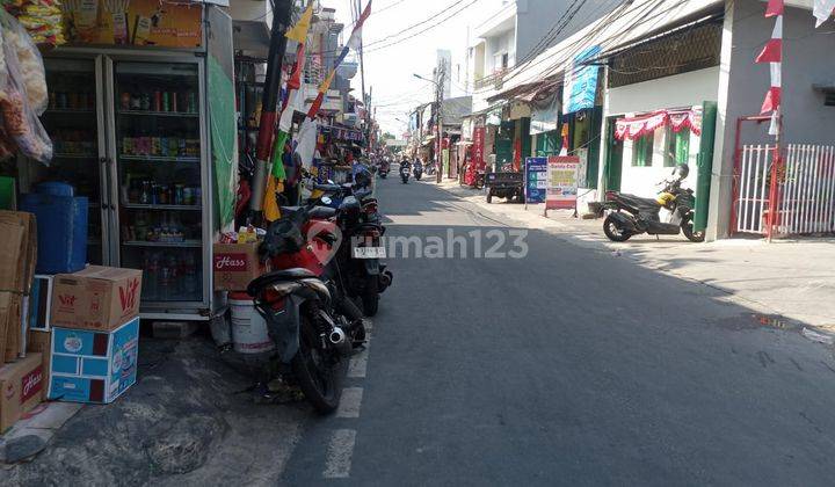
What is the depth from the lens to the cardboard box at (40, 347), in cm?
368.4
